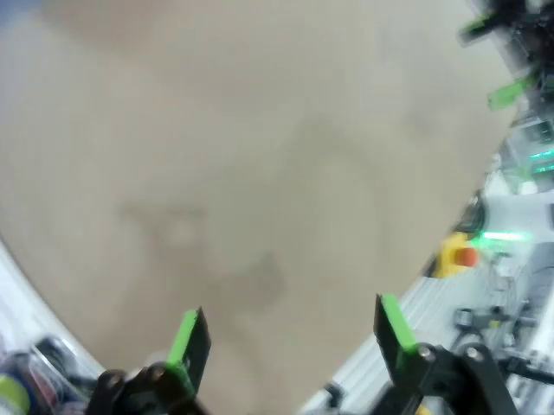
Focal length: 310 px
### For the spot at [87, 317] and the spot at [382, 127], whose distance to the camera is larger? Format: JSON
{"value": "spot at [382, 127]"}

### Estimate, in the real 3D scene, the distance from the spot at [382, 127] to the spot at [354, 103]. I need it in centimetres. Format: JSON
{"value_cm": 4.9}

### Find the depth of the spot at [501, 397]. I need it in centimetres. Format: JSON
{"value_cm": 6.3}

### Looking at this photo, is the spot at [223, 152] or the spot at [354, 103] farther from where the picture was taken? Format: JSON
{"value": "spot at [354, 103]"}

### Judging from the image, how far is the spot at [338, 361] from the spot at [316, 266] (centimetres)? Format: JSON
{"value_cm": 12.2}

